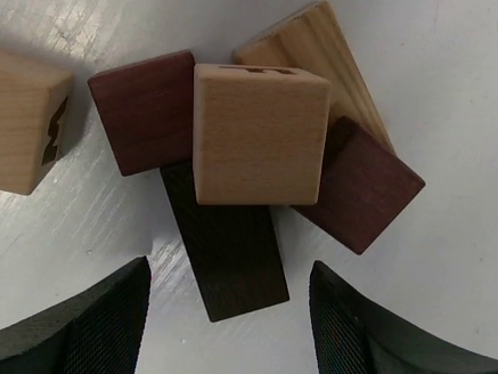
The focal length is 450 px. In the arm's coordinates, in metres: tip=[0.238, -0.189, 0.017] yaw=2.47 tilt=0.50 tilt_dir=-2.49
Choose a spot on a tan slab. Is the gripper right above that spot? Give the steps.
Tan slab: at (320, 50)
Spot straight below the gripper: (226, 265)
Gap right in the picture ≈ 0.026 m
Gap up in the picture ≈ 0.068 m
Picture right, in the arm's axes = (cos(yaw), sin(yaw)) = (cos(2.47), sin(2.47)) = (-0.783, 0.622)
Picture up, in the arm's axes = (-sin(yaw), cos(yaw)) = (-0.622, -0.783)
Move = gap right · picture right + gap up · picture up = 0.026 · (-0.783, 0.622) + 0.068 · (-0.622, -0.783) = (-0.063, -0.037) m
New position = tip + move = (0.238, -0.189) + (-0.063, -0.037) = (0.175, -0.226) m
Distance to move = √((-0.063)² + (-0.037)²) = 0.073 m
Lined up (within 0.02 m)? 0.073 ≥ 0.02, so no
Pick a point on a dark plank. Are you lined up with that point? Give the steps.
Dark plank: at (229, 238)
Spot straight below the gripper: (226, 265)
Gap right in the picture ≈ 0.001 m
Gap up in the picture ≈ 0.011 m
Picture right, in the arm's axes = (cos(yaw), sin(yaw)) = (cos(2.47), sin(2.47)) = (-0.783, 0.622)
Picture up, in the arm's axes = (-sin(yaw), cos(yaw)) = (-0.622, -0.783)
Move = gap right · picture right + gap up · picture up = 0.001 · (-0.783, 0.622) + 0.011 · (-0.622, -0.783) = (-0.008, -0.008) m
New position = tip + move = (0.238, -0.189) + (-0.008, -0.008) = (0.230, -0.197) m
Distance to move = √((-0.008)² + (-0.008)²) = 0.011 m
Lined up (within 0.02 m)? 0.011 < 0.02, so yes
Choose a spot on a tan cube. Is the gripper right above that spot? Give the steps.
Tan cube: at (258, 132)
Spot straight below the gripper: (226, 265)
Gap right in the picture ≈ 0.005 m
Gap up in the picture ≈ 0.052 m
Picture right, in the arm's axes = (cos(yaw), sin(yaw)) = (cos(2.47), sin(2.47)) = (-0.783, 0.622)
Picture up, in the arm's axes = (-sin(yaw), cos(yaw)) = (-0.622, -0.783)
Move = gap right · picture right + gap up · picture up = 0.005 · (-0.783, 0.622) + 0.052 · (-0.622, -0.783) = (-0.036, -0.038) m
New position = tip + move = (0.238, -0.189) + (-0.036, -0.038) = (0.202, -0.227) m
Distance to move = √((-0.036)² + (-0.038)²) = 0.052 m
Lined up (within 0.02 m)? 0.052 ≥ 0.02, so no
